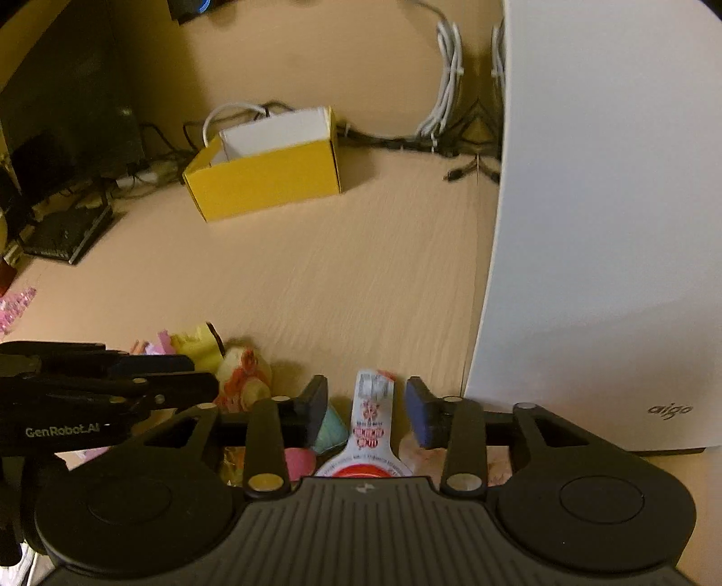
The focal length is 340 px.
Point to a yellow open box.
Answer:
(266, 180)

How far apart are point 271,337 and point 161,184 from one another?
53.4 centimetres

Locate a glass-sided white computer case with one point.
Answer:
(609,226)

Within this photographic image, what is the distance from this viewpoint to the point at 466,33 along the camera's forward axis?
305 mm

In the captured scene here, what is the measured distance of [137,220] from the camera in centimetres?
47.4

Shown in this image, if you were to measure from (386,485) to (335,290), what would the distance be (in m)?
0.243

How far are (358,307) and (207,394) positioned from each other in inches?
5.65

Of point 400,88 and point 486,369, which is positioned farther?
point 400,88

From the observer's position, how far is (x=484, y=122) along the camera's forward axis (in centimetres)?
39.2

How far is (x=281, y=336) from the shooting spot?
0.264m

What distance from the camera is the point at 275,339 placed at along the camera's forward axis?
26.3 centimetres

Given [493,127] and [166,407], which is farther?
[493,127]

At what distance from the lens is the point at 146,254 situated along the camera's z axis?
0.389 m

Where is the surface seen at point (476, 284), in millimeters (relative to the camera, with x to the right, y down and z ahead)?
(92, -14, 273)

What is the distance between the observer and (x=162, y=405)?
0.485ft

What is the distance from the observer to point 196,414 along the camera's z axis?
7.8cm

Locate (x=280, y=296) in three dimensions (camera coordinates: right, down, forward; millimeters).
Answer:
(-78, -5, 295)

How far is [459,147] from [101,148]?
0.701 m

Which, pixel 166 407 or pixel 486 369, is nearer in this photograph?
pixel 486 369
